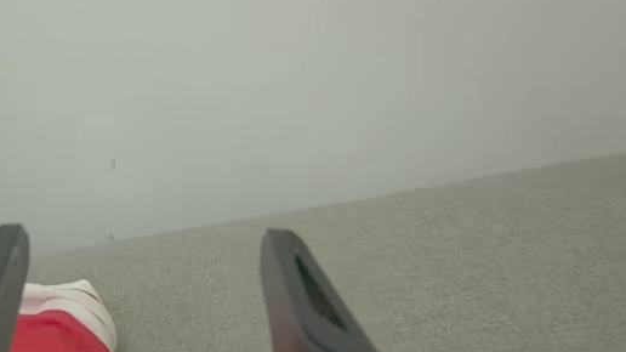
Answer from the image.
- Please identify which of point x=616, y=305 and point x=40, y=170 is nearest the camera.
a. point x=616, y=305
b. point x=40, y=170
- a
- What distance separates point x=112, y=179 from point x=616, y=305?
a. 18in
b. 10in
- a
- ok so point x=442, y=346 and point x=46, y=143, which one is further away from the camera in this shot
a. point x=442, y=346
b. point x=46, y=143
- b
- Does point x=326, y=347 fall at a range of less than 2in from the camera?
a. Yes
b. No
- b
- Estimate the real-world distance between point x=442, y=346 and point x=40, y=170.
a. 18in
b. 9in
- a
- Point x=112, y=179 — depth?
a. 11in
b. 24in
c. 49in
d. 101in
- b
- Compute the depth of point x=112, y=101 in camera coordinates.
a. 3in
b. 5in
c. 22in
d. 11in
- c
